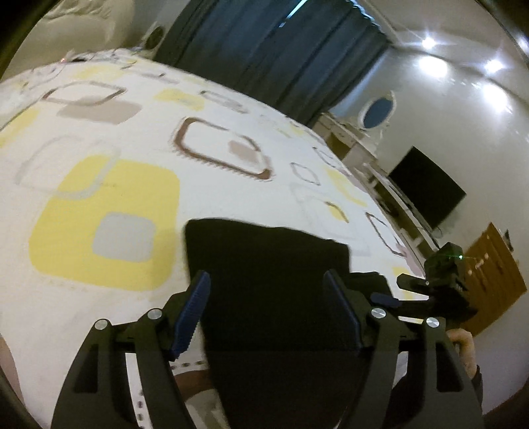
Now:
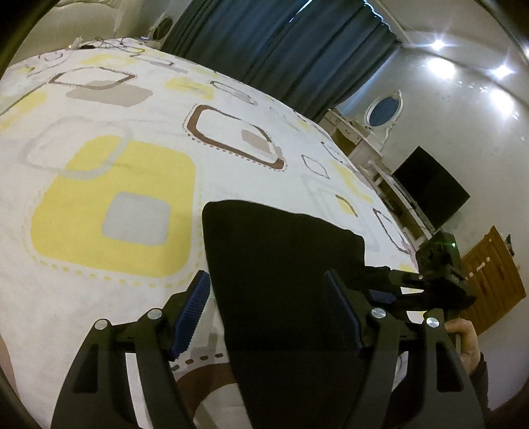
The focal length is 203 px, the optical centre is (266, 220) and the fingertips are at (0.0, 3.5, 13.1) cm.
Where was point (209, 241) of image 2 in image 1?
[191, 257]
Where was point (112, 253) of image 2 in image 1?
[102, 270]
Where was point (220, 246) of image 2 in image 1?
[203, 260]
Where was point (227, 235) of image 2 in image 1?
[207, 251]
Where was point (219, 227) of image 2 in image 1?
[201, 243]
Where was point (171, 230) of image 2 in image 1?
[155, 247]
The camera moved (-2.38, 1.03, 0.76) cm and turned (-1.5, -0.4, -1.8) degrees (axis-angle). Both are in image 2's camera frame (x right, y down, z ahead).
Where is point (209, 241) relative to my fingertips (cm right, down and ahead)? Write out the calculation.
Match in image 1: (191, 257)
Lens distortion: too large to triangulate
Estimated depth ≈ 20.0 cm
Right of the camera ≈ -5.9 cm
Down from the camera ≈ 2.2 cm
Offset = (right, down, depth) - fingertips = (-5.9, 2.2, 20.0) - (0.0, 3.5, 13.1) = (-5.9, -1.3, 6.9) cm
Would closing now pinch that exact spot? no
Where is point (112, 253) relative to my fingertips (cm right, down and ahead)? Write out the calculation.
Match in image 1: (102, 270)
Lens distortion: too large to triangulate
Estimated depth ≈ 13.5 cm
Right of the camera ≈ -13.3 cm
Down from the camera ≈ 2.9 cm
Offset = (right, down, depth) - fingertips = (-13.3, 2.9, 13.5) - (0.0, 3.5, 13.1) = (-13.3, -0.6, 0.4) cm
Would closing now pinch that exact spot? no
